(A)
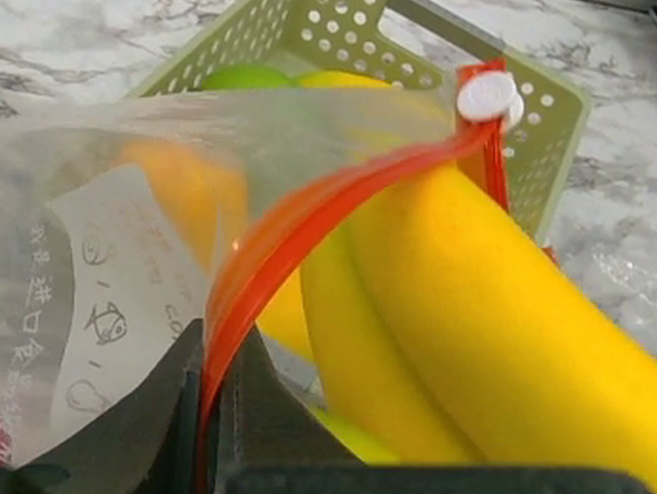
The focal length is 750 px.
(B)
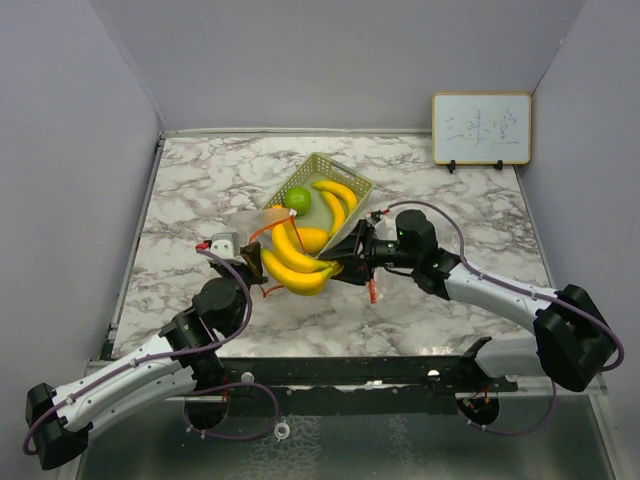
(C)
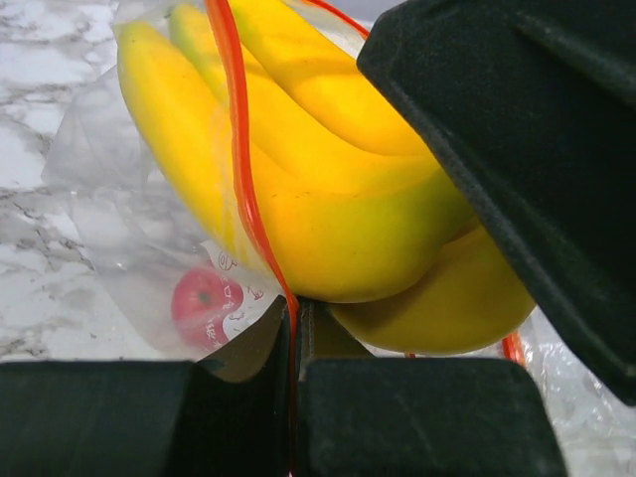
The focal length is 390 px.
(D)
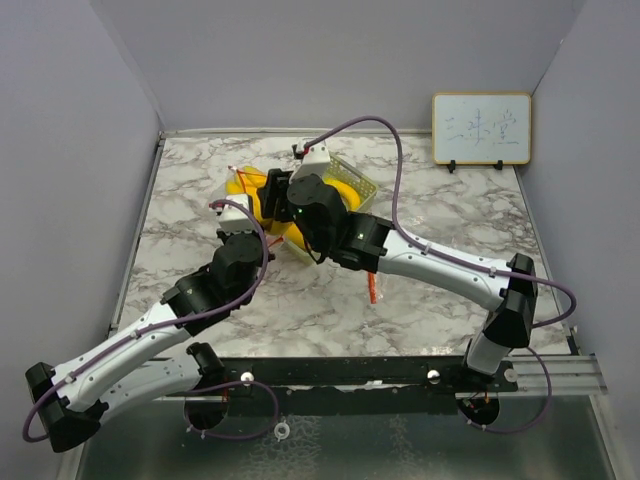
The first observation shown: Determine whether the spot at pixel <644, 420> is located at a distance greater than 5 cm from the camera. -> yep
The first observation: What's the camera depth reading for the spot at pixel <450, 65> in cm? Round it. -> ~60 cm
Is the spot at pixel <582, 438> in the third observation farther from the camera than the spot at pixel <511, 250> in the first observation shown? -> yep
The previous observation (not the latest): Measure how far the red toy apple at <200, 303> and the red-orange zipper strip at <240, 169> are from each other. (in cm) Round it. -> ~26 cm
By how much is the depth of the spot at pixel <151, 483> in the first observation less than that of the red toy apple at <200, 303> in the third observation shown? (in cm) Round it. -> 28 cm
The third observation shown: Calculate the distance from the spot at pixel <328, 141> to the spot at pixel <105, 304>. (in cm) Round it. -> ~32 cm
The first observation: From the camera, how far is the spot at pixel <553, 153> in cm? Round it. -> ~47 cm
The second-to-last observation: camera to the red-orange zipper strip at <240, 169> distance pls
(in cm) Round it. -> ~12 cm
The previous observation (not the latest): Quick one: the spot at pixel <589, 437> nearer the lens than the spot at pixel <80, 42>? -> yep
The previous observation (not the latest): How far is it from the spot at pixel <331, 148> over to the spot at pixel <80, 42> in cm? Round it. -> ~52 cm
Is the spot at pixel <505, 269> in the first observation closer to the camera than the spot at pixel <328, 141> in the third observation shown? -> nope
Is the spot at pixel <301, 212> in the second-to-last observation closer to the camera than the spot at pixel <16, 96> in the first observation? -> yep
